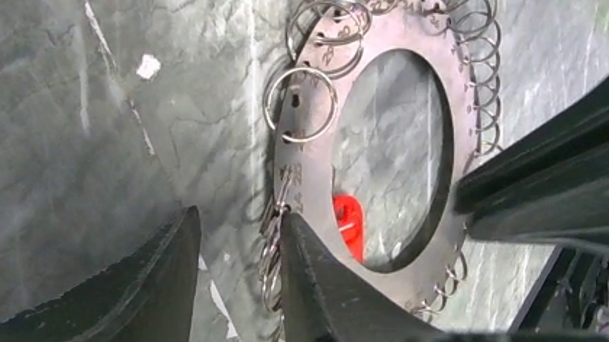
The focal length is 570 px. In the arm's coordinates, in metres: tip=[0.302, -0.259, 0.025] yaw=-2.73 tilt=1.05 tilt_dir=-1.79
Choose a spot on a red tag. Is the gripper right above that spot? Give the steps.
Red tag: pixel (347, 209)
Spot straight below the gripper: (203, 215)
Offset right in the picture: about 0.061 m
Offset up in the picture: about -0.006 m
Picture right, in the arm's axes = (cos(yaw), sin(yaw)) = (cos(-2.73), sin(-2.73)) = (-0.916, -0.400)
Picture up, in the arm's axes = (-sin(yaw), cos(yaw)) = (0.400, -0.916)
Move = offset right * picture right + offset up * picture up = 0.061 * (-0.916, -0.400) + (-0.006) * (0.400, -0.916) = (-0.058, -0.019) m
Goal = tip + move = (0.302, -0.259) + (-0.058, -0.019) = (0.244, -0.278) m
Length of the move = sqrt((-0.058)^2 + (-0.019)^2) = 0.061 m
Lined up (within 0.02 m)? 0.061 >= 0.02, so no
